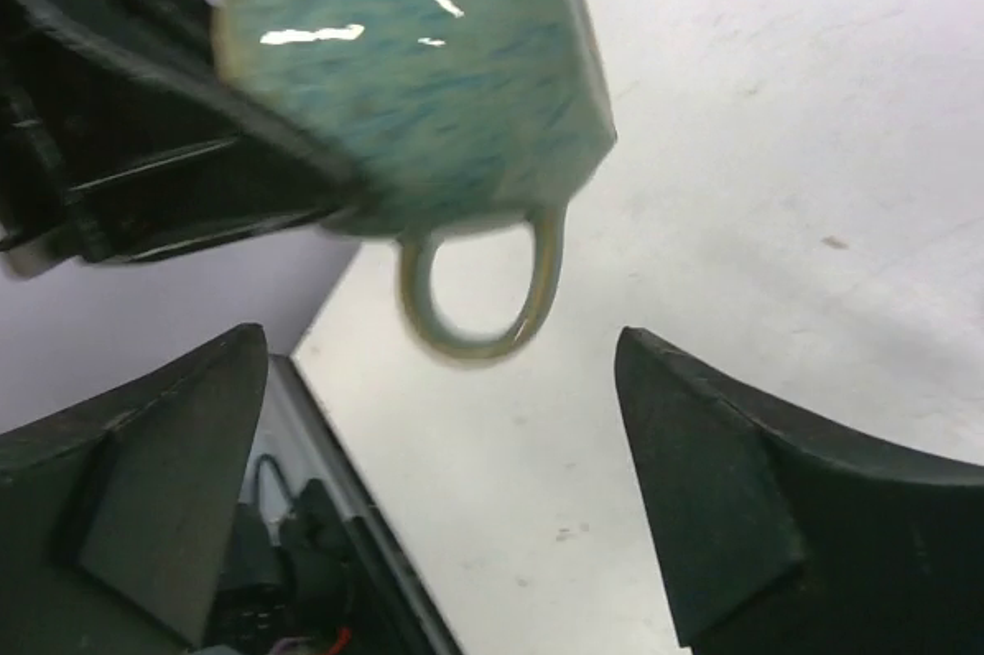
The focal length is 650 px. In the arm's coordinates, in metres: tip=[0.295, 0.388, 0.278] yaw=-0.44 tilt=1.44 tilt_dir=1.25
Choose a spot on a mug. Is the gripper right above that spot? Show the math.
Mug: pixel (425, 48)
Going straight down, the gripper lands at: (800, 500)
Offset right in the image ≈ 0.018 m, ignoring height (the point only appears left of the landing spot because of the viewpoint)
Offset up in the image ≈ 0.060 m
Image right, in the arm's axes = (cos(yaw), sin(yaw)) = (cos(-0.44), sin(-0.44)) = (0.905, -0.426)
Image up, in the arm's axes = (-sin(yaw), cos(yaw)) = (0.426, 0.905)
Move = offset right · image right + offset up · image up = 0.018 · (0.905, -0.426) + 0.060 · (0.426, 0.905) = (0.042, 0.047) m
Goal = tip + move = (0.295, 0.388) + (0.042, 0.047) = (0.337, 0.435) m
Distance to move = √(0.042² + 0.047²) = 0.063 m
Lined up (within 0.02 m)? 0.063 ≥ 0.02, so no
